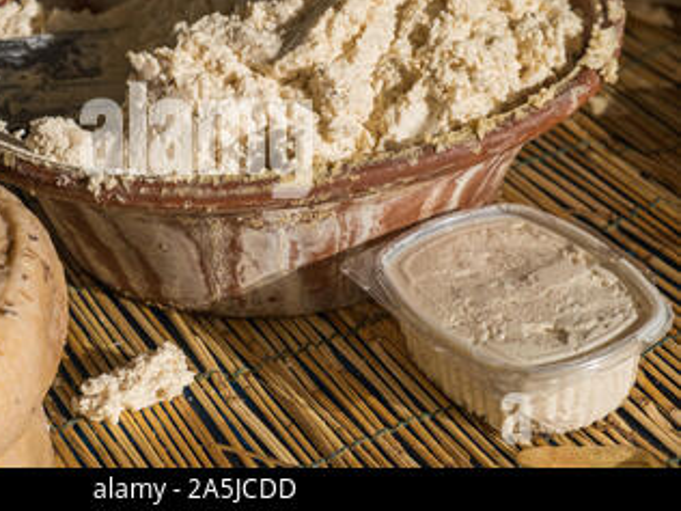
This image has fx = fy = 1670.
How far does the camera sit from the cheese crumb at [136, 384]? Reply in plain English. The cheese crumb at [136, 384] has a depth from the camera of 64.2 centimetres.
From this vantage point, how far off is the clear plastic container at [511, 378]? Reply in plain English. The camera sees the clear plastic container at [511, 378] at a depth of 59.7 centimetres.
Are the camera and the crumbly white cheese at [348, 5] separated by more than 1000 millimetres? no
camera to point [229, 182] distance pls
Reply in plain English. Point [229, 182] lies at roughly 60.5 centimetres from the camera.
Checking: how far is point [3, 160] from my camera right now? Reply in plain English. Point [3, 160] has a depth from the camera of 62.5 centimetres.
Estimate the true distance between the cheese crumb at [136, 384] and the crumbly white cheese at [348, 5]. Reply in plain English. The crumbly white cheese at [348, 5] lies at a distance from the cheese crumb at [136, 384] of about 16.6 centimetres.
